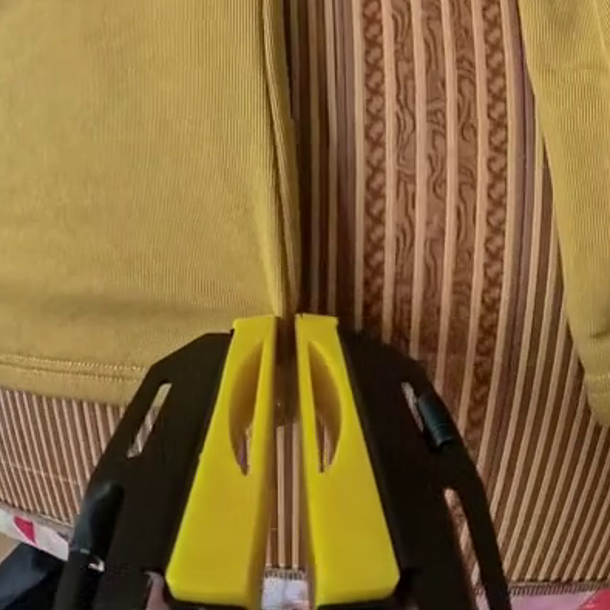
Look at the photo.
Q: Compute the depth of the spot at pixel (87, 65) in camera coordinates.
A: 0.16 metres
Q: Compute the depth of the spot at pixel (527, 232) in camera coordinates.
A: 0.15 metres
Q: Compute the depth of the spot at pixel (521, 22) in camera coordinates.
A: 0.13 metres
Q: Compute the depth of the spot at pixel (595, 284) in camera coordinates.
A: 0.14 metres
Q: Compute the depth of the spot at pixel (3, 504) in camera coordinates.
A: 0.24 metres
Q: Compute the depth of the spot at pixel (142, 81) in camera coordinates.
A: 0.15 metres
